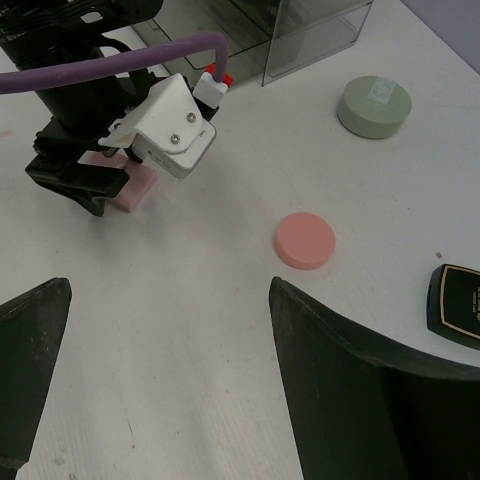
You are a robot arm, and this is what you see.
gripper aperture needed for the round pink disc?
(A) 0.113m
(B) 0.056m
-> (B) 0.056m
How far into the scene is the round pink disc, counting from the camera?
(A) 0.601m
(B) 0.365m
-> (B) 0.365m
